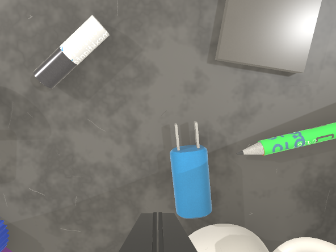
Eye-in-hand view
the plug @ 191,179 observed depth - 5.7 in
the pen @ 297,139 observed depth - 5.9 in
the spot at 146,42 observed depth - 5.8 in
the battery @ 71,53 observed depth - 5.3 in
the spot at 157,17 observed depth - 5.7 in
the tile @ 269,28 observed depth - 5.5 in
